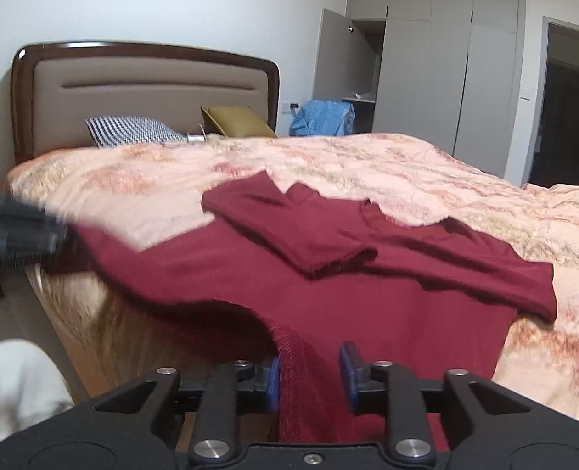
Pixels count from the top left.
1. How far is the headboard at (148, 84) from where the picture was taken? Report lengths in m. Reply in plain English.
The distance from the camera to the headboard at (148, 84) comes out to 1.67 m.
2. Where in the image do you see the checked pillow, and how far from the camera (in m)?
(132, 130), 1.34 m
